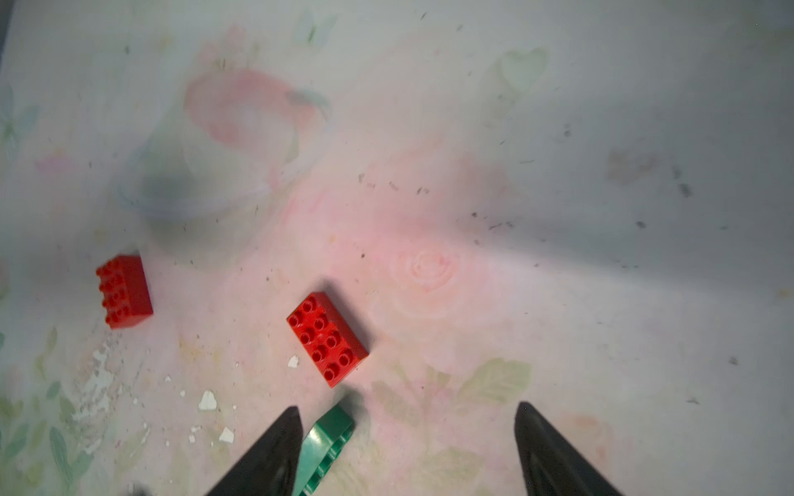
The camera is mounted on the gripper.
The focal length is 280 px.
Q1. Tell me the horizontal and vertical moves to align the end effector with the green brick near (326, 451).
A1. Left by 5.5 cm, down by 11.7 cm.

